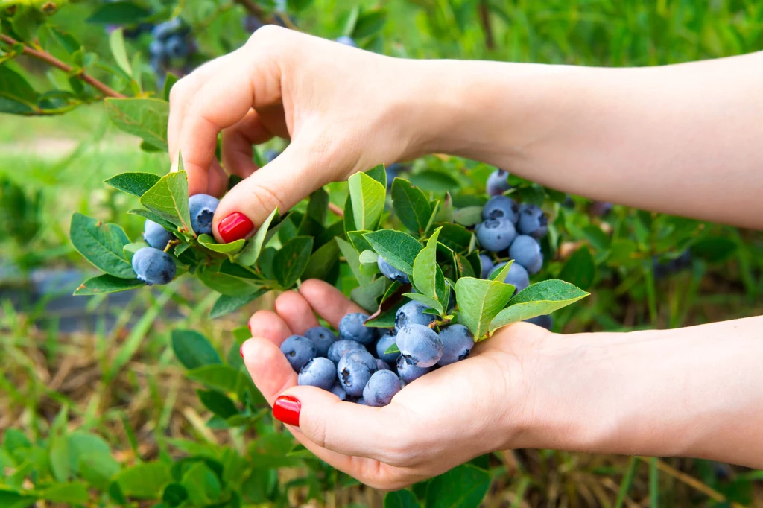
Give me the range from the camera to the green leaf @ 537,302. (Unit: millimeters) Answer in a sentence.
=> The distance between the lens and the green leaf @ 537,302 is 292 millimeters.
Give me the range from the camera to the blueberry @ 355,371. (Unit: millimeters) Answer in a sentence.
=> The distance between the lens and the blueberry @ 355,371 is 325 millimeters.
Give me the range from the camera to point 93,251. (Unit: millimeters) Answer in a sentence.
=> The distance between the lens and point 93,251 is 350 millimeters.
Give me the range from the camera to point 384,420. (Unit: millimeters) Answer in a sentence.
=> The distance between the lens and point 384,420 is 307 millimeters.
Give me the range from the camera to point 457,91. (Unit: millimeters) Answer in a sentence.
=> The distance between the lens and point 457,91 is 416 millimeters.
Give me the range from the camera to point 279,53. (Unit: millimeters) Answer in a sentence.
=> The distance between the lens and point 279,53 is 387 millimeters.
